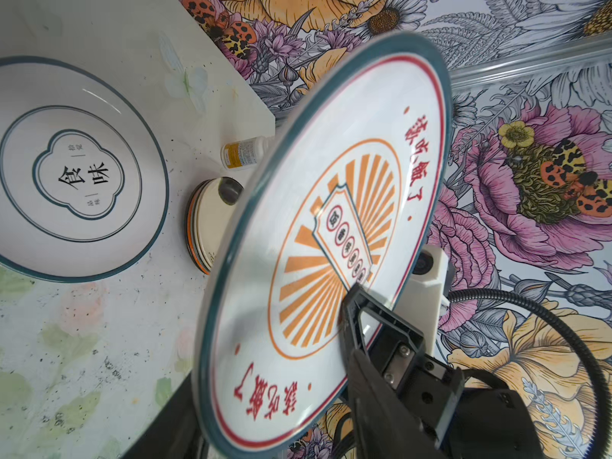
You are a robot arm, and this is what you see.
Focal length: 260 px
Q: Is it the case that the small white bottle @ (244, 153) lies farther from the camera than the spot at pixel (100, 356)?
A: yes
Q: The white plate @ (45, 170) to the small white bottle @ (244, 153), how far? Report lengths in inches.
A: 11.3 in
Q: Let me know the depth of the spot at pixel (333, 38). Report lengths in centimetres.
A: 49.9 cm
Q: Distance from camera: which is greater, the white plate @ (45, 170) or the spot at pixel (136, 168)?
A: the spot at pixel (136, 168)
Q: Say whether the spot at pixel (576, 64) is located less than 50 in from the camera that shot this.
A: yes
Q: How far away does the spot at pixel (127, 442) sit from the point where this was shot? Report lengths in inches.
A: 11.2 in
